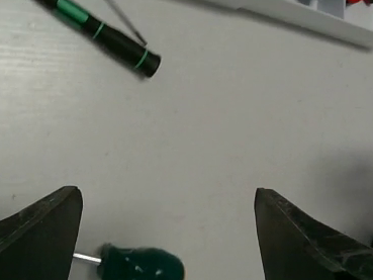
The Euclidean distance from the gripper fingertips to the stubby screwdriver at 142,271 is 13.5 centimeters.
